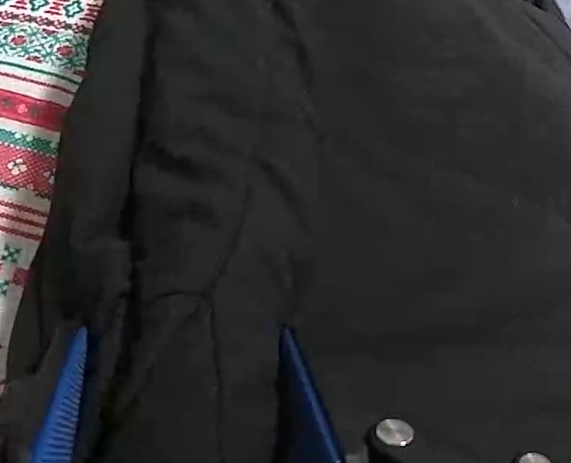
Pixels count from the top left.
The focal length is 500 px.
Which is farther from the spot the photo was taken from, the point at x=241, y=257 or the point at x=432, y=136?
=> The point at x=432, y=136.
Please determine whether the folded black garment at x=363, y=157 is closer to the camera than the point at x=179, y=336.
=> No.
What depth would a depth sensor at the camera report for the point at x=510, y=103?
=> 8.1 inches.
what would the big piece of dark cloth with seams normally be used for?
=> wearing as clothing
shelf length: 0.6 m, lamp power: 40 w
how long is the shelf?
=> 0.6 m
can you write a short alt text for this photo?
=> a close-up view of black clothing with blue gripper fingers reaching in at the bottom.
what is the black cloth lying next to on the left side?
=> it's next to a white fabric with a red and green festive pattern.
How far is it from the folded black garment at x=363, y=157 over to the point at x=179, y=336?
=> 3.6 inches.
